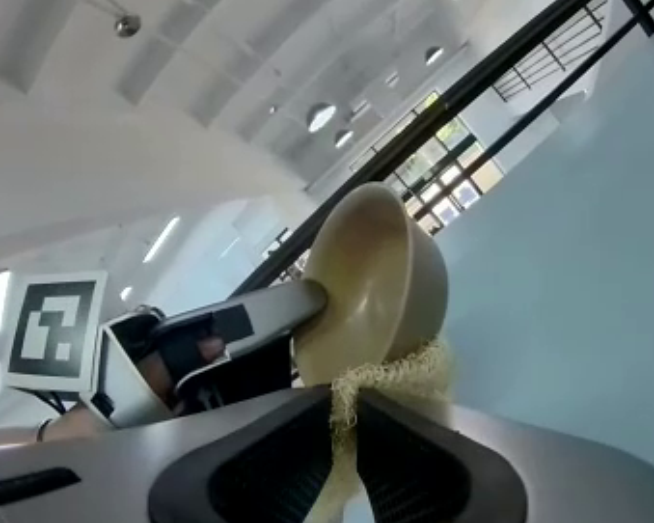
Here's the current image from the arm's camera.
Tell me how far into the scene the spot at <153, 39> sits, measured from the camera. Use feet. No need to be exact. Spell it out. Eight feet
what is distance between the spot at <195, 356> and the spot at <201, 56>
Use feet. No need to be exact. Spell it out. Fifteen feet
What's the front-to-back distance from the spot at <174, 338> to the spot at <201, 56>, relative to the camera, in feet? No need to be exact. Spell it out. Ten feet
Compare the depth of the spot at <195, 356> and the spot at <155, 20>; which is closer to the camera? The spot at <195, 356>
Which is nearer in depth, the spot at <272, 321> or the spot at <232, 41>? The spot at <272, 321>
How far is the spot at <272, 321> away from the spot at <153, 39>, in feet? No need to be exact. Spell it out. Thirteen feet
Give the 3D distance separating the spot at <232, 41> and the spot at <174, 338>. Use feet. No need to be exact. Spell it out. Fifteen feet
